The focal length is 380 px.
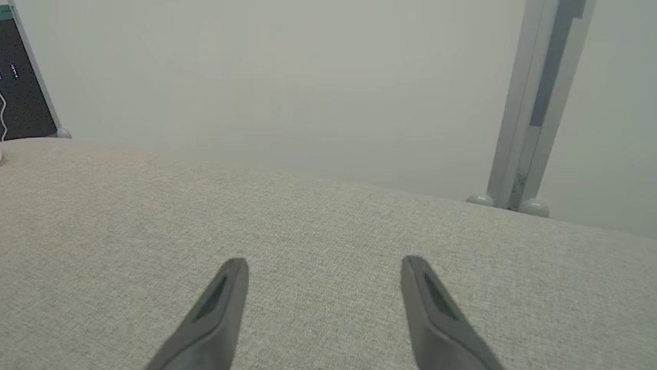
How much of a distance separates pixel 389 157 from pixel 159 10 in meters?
0.47

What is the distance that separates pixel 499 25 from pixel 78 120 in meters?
0.90

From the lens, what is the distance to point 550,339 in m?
0.15

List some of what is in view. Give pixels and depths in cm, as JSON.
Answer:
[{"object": "dark cabinet", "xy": [7, 81], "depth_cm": 141.9}, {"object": "grey metal post", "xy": [539, 65], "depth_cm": 48.0}]

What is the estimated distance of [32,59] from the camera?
86.1 centimetres

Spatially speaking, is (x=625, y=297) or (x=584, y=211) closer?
(x=625, y=297)

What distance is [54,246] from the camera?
224 mm

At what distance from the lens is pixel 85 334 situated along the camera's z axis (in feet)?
0.52

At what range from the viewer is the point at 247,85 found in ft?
2.16

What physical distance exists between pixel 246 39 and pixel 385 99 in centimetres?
24.3

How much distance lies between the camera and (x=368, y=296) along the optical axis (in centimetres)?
17.9

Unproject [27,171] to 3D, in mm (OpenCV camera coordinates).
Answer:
(-288, -14, 355)

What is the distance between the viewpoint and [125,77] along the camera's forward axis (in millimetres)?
774

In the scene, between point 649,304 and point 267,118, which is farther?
point 267,118

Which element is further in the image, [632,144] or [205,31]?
[205,31]

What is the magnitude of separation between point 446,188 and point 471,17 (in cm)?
22.5

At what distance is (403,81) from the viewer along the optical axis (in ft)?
1.80

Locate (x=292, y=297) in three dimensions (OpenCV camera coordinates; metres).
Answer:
(-0.017, 0.054, 0.178)
